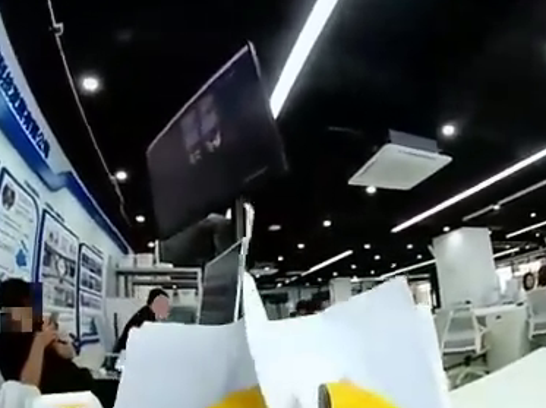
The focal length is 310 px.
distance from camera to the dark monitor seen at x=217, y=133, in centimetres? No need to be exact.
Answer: That's 78 centimetres.
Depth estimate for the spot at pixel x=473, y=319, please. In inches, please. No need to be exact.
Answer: Roughly 101 inches.
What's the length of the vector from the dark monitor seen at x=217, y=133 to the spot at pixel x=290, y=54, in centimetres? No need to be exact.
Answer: Around 142 centimetres.
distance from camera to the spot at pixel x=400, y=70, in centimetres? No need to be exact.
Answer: I'd say 240 centimetres.
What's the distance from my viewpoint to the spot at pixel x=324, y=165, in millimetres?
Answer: The spot at pixel x=324, y=165 sits about 3822 millimetres away.
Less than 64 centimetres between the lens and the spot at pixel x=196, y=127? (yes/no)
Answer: No
